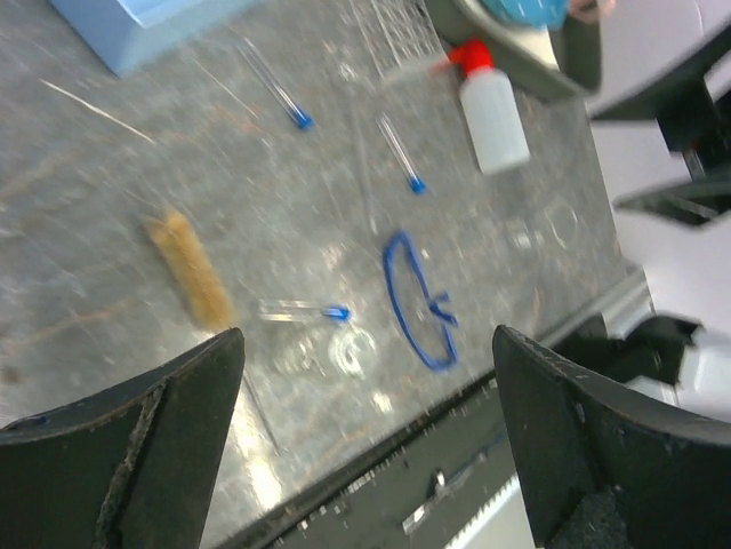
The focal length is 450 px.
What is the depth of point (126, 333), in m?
0.30
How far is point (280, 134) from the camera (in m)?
0.39
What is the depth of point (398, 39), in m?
0.48
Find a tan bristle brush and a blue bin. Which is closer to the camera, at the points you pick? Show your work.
Tan bristle brush: pixel (174, 235), depth: about 30.4 cm
Blue bin: pixel (128, 33), depth: about 26.6 cm
Depths: 26.6 < 30.4
Closer to the camera: blue bin
